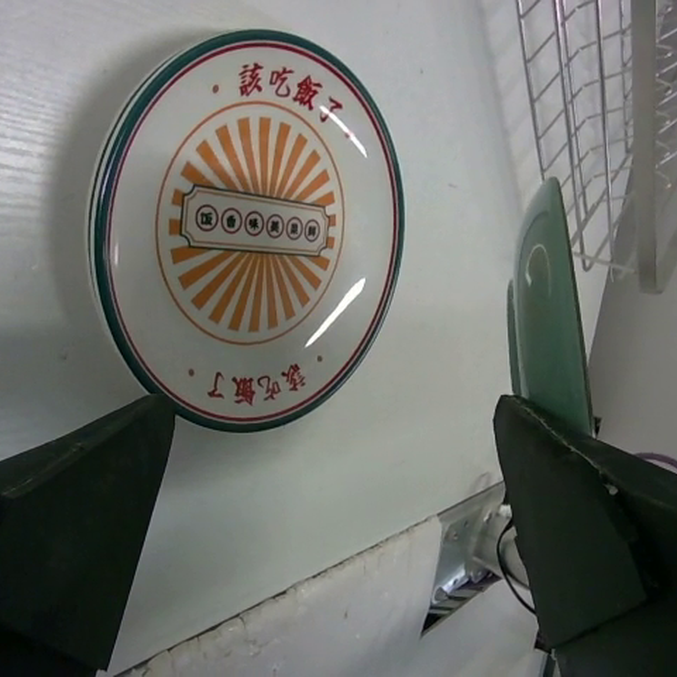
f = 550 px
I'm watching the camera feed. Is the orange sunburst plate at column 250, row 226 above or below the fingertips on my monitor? Above.
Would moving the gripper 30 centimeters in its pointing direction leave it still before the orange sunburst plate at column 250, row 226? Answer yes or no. No.
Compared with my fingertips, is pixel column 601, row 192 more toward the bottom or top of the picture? Top.
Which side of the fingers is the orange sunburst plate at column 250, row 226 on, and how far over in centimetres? Left 4.1 centimeters.
